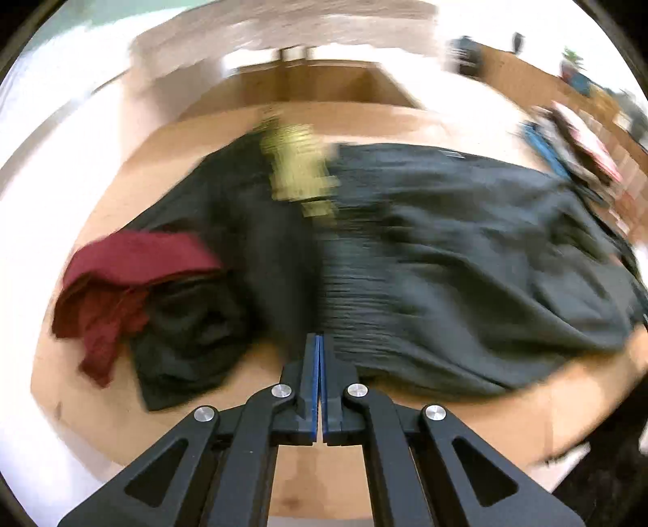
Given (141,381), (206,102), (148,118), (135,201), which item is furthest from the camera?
(206,102)

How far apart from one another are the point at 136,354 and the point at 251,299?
0.125 meters

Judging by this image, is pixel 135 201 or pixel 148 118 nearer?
pixel 135 201

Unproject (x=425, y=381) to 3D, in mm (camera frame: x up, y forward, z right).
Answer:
(-79, 155, 76)

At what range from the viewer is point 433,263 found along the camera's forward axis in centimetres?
20.0

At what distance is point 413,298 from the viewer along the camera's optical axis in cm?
18.2

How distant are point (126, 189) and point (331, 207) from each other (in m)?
0.359

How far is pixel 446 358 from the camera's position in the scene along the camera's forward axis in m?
0.159

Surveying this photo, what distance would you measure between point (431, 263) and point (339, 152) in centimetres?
19.3

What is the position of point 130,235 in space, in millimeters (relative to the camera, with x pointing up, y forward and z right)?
(32, 171, -165)

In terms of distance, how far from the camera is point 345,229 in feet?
0.722

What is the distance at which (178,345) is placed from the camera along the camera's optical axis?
170 millimetres

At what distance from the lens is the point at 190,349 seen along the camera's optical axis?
173 mm

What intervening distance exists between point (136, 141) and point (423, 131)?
2.075 ft

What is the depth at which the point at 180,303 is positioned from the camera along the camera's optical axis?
0.178m

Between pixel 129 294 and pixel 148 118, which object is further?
pixel 148 118

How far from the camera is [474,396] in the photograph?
15.5cm
